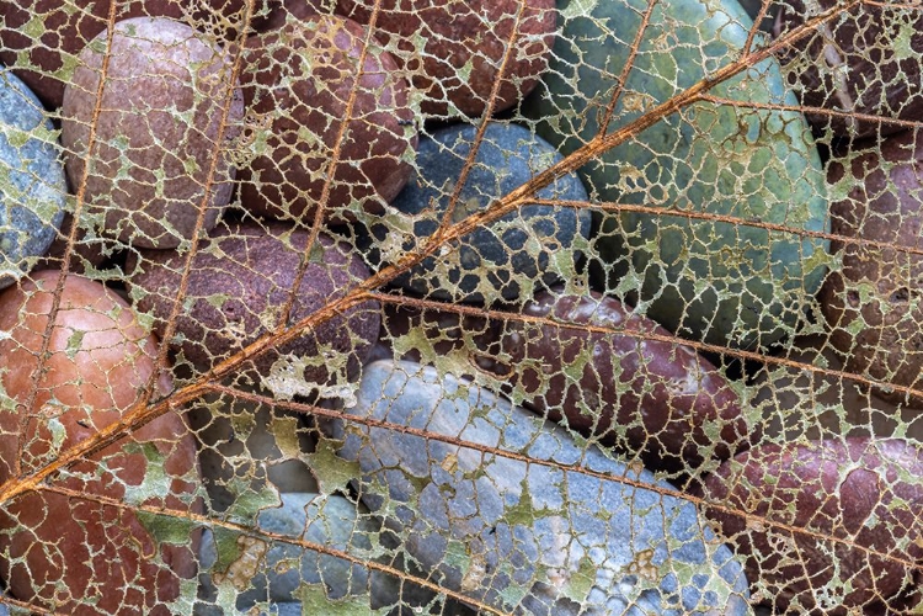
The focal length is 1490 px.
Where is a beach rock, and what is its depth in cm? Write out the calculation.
Position in the image: (622, 381)
Endpoints: (506, 322), (747, 445)
Span in pixels = sqrt((747 - 506)^2 + (445 - 322)^2) = 271 px
Real span ≈ 3.5 cm
Distance = focal length * real span / span in pixels = 1490 * 3.5 / 271 = 19.2 cm
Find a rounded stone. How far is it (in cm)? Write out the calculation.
Position in the image: (257, 299)
Endpoints: (129, 275), (378, 327)
Span in pixels = sqrt((378 - 129)^2 + (327 - 275)^2) = 254 px
Real span ≈ 3.1 cm
Distance = focal length * real span / span in pixels = 1490 * 3.1 / 254 = 18.2 cm
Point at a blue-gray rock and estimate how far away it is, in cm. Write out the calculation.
Position in the image: (495, 243)
Endpoints: (372, 226), (588, 226)
Span in pixels = 588 - 372 = 216 px
Real span ≈ 2.8 cm
Distance = focal length * real span / span in pixels = 1490 * 2.8 / 216 = 19.3 cm
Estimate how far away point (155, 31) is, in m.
0.177
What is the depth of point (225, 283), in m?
0.181
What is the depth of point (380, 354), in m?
0.200
